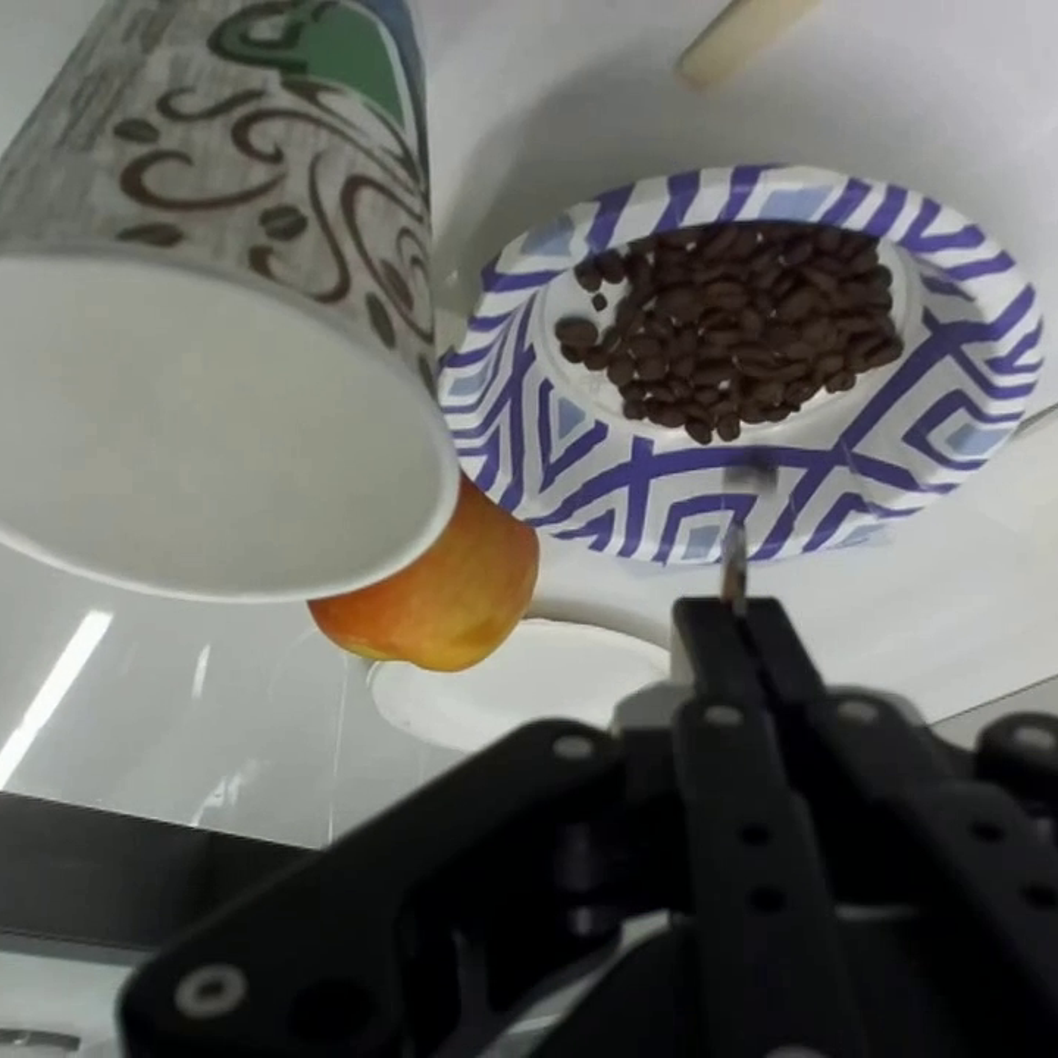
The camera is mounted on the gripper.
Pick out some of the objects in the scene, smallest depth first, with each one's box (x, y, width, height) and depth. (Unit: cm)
- blue patterned paper bowl: [438, 166, 604, 398]; 29.9 cm
- orange fruit: [309, 479, 230, 193]; 31.1 cm
- white plate: [369, 619, 300, 133]; 46.1 cm

